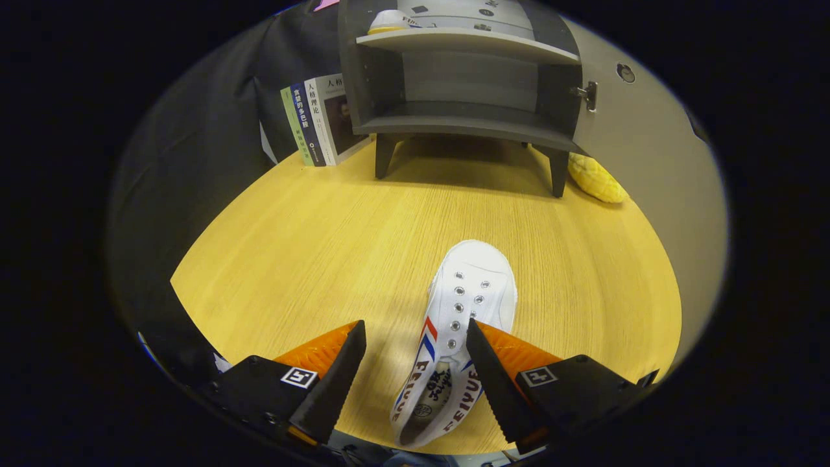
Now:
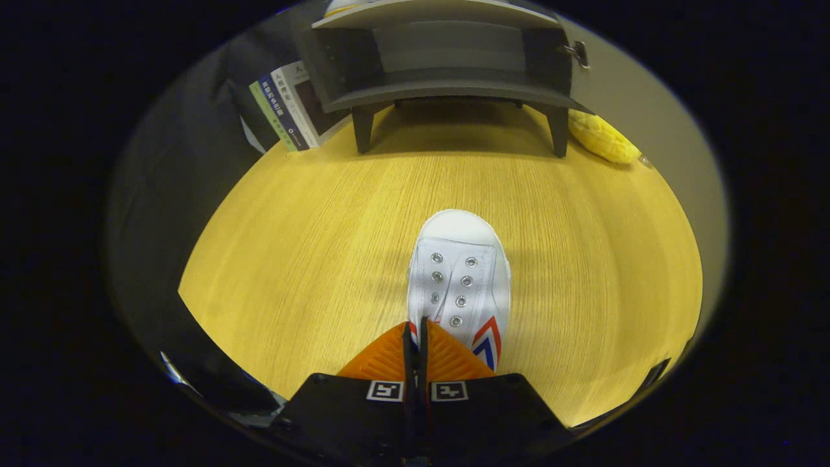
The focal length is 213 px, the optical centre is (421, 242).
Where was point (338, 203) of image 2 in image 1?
[354, 222]
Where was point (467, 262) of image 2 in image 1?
[482, 284]
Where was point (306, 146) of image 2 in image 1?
[323, 163]
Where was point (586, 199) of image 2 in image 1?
[577, 235]
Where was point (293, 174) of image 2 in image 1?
[308, 188]
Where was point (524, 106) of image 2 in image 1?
[529, 146]
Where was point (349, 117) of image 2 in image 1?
[369, 140]
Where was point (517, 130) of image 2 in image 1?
[520, 169]
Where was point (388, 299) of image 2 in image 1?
[400, 311]
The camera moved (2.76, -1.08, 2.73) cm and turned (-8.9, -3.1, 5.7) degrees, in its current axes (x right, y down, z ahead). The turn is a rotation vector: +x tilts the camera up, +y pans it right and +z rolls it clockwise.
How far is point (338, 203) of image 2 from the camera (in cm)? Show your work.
In image 1: (354, 222)
Lens distortion: too large to triangulate
Estimated depth ≈ 27.6 cm
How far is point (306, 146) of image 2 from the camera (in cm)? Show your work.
In image 1: (323, 163)
Lens distortion: too large to triangulate
Estimated depth ≈ 38.3 cm
